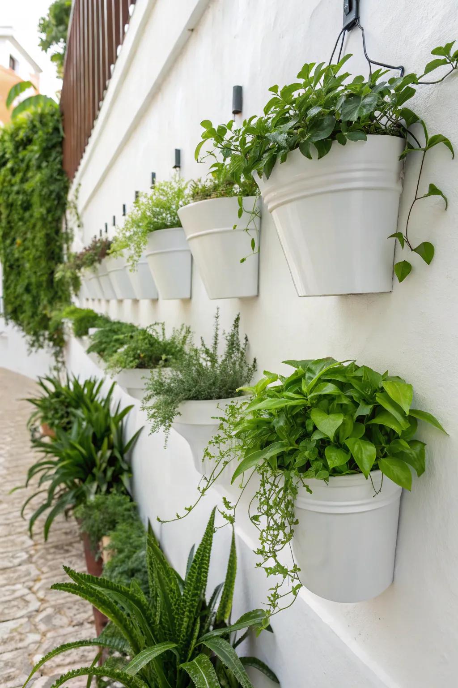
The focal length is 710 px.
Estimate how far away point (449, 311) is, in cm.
88.8
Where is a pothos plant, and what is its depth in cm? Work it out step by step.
Position in the image: (313, 446)
Opposite edges: (226, 518), (396, 376)
Size in the image = sqrt((396 - 226)**2 + (518 - 376)**2) = 222 px
True size ~ 28.3 cm
Distance from the camera = focal length * true size / size in the image = 710 * 28.3 / 222 = 90.5 cm
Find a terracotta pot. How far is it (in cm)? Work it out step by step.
Position in the image: (95, 571)
Opposite edges: (85, 532), (99, 634)
Size in the image = sqrt((99 - 85)**2 + (634 - 532)**2) = 103 px
True size ~ 31.5 cm
Distance from the camera = focal length * true size / size in the image = 710 * 31.5 / 103 = 217.1 cm
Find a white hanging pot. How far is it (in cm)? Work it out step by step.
Position in the image: (338, 216)
Opposite edges: (326, 294), (349, 142)
Size in the image = sqrt((349 - 326)**2 + (294 - 142)**2) = 154 px
True size ~ 20.0 cm
Distance from the camera = focal length * true size / size in the image = 710 * 20.0 / 154 = 92.2 cm
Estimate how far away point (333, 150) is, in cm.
89.7
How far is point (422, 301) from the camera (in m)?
0.922
